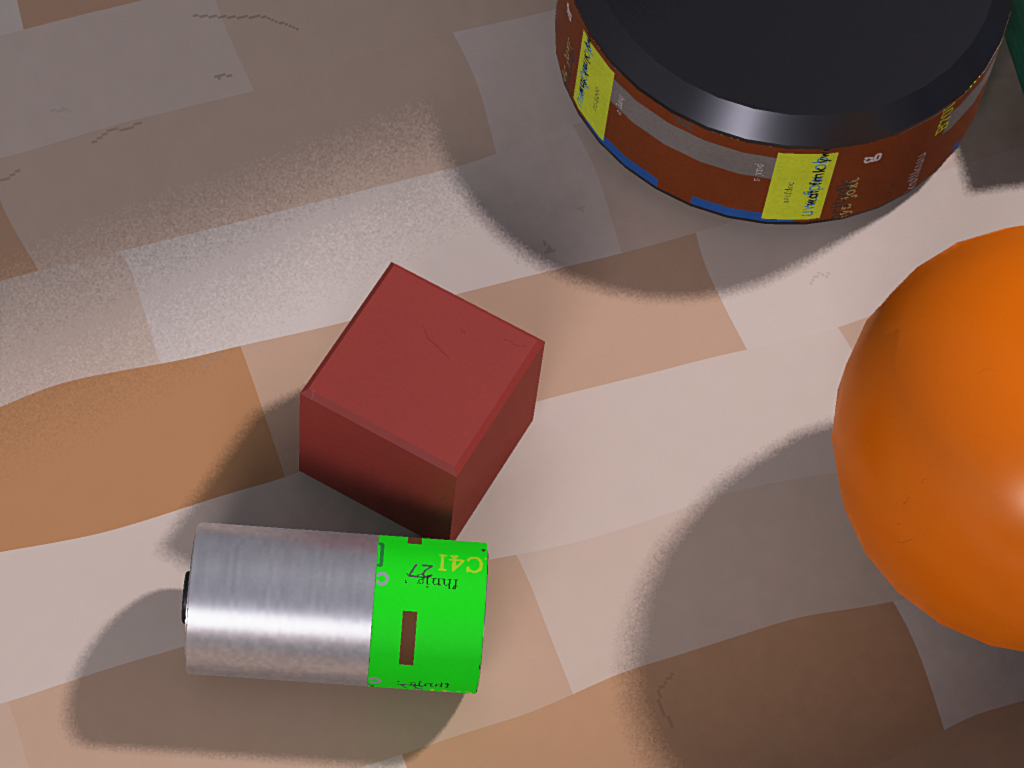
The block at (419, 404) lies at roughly 517 mm from the camera.
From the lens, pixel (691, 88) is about 548 mm away.
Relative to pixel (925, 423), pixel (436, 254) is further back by 76 mm.
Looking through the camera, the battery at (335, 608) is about 504 mm away.
